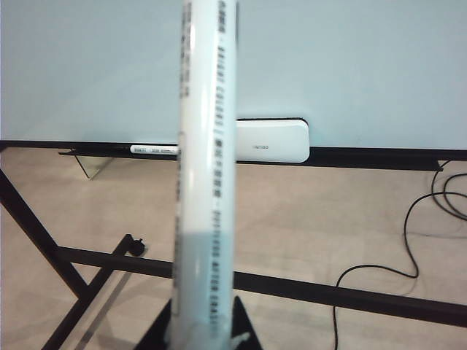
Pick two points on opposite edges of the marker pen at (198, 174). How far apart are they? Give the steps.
True size: about 1.4 cm
Edges: (178, 174), (235, 175)
Size in the image = sqrt((235 - 178)^2 + (175 - 174)^2) = 57 px
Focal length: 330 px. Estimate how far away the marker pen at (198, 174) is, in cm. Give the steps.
Distance from the camera = focal length * true size / size in the image = 330 * 1.4 / 57 = 8.1 cm
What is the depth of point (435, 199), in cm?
121.7
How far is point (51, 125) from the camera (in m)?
0.615
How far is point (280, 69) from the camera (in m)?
0.410
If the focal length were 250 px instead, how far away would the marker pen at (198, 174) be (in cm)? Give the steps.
Distance from the camera = focal length * true size / size in the image = 250 * 1.4 / 57 = 6.1 cm
